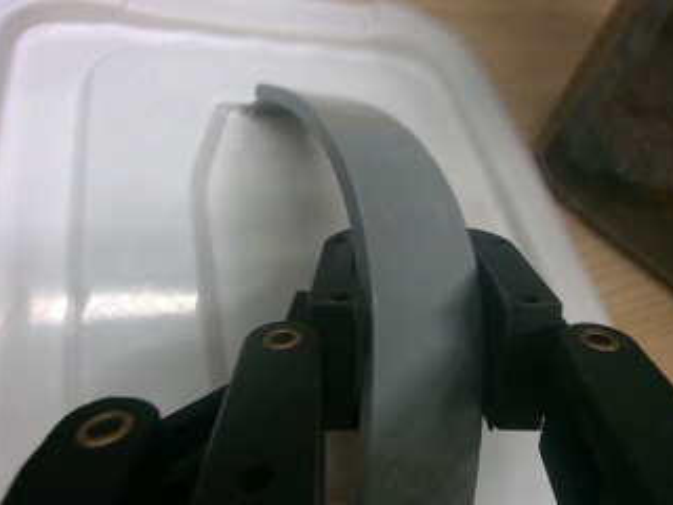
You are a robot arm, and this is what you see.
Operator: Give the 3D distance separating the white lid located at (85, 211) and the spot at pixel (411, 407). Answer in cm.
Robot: about 11.3 centimetres
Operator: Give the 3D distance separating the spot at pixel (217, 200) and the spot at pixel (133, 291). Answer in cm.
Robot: about 3.6 centimetres
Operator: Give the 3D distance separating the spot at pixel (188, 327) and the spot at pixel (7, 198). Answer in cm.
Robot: about 6.6 centimetres
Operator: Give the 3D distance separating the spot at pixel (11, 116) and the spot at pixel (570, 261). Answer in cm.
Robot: about 18.6 centimetres
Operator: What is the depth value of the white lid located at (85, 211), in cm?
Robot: about 13.8 centimetres
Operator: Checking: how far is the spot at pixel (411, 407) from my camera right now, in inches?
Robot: about 2.9 inches
